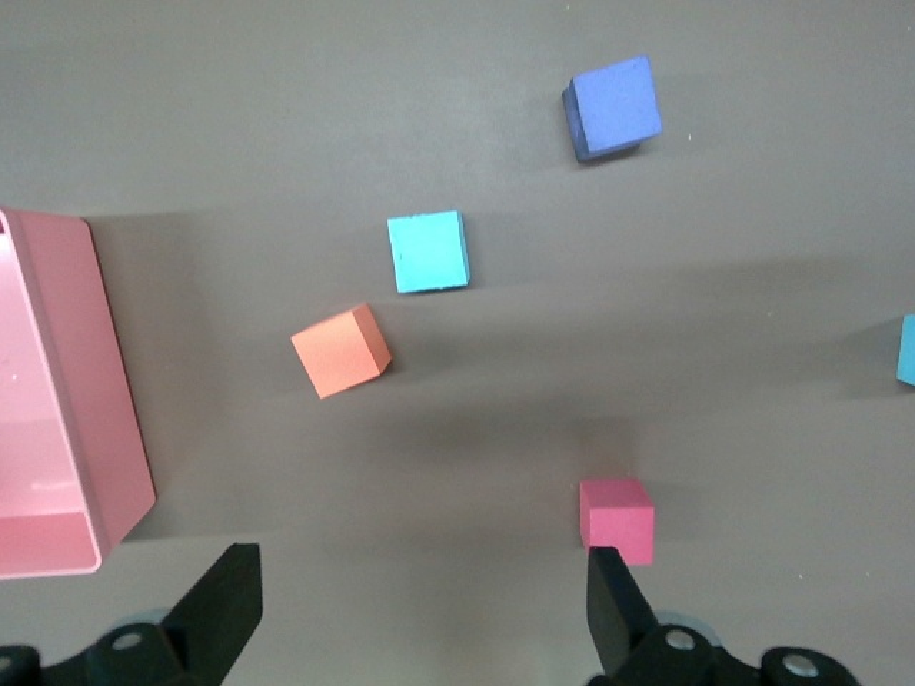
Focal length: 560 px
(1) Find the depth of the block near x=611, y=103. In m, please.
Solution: about 0.421 m
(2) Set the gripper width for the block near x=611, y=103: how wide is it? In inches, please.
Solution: about 2.8 in
